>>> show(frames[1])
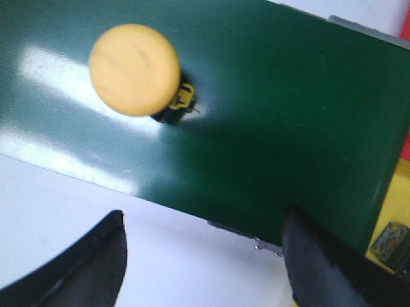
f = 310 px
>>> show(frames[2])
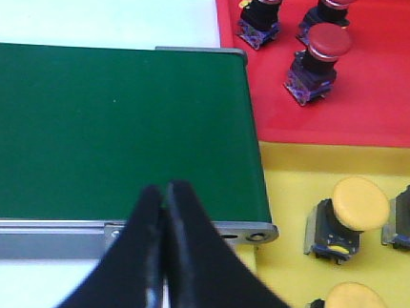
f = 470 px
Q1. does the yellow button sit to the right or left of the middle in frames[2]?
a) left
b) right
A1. b

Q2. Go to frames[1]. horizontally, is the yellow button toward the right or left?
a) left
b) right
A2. a

